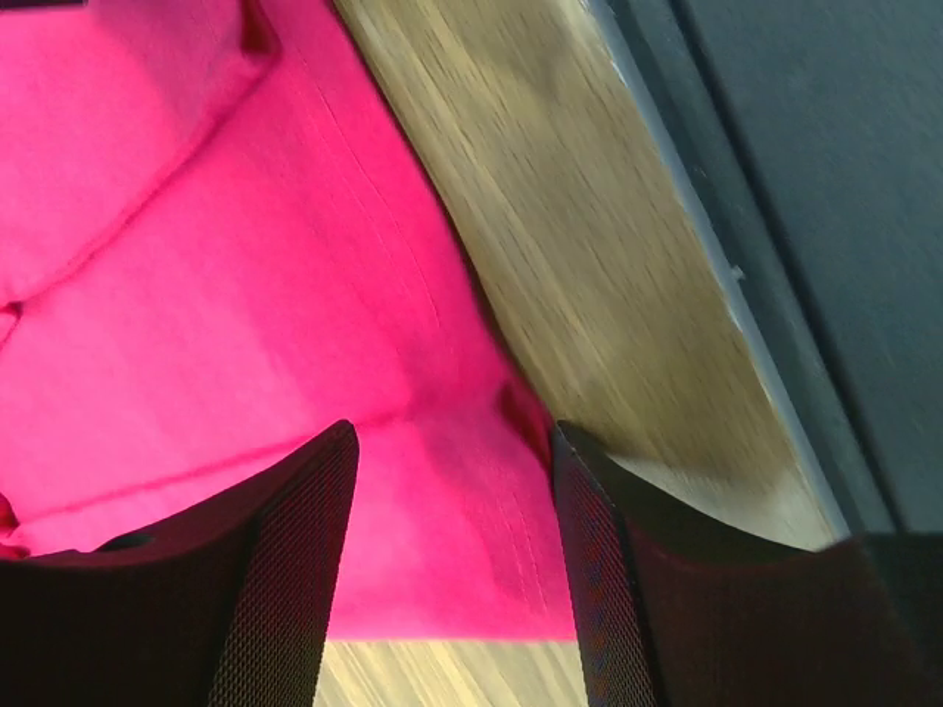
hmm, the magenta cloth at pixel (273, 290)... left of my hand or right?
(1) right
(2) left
2
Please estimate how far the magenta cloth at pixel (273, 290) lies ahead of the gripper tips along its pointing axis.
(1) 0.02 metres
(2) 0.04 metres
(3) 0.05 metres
3
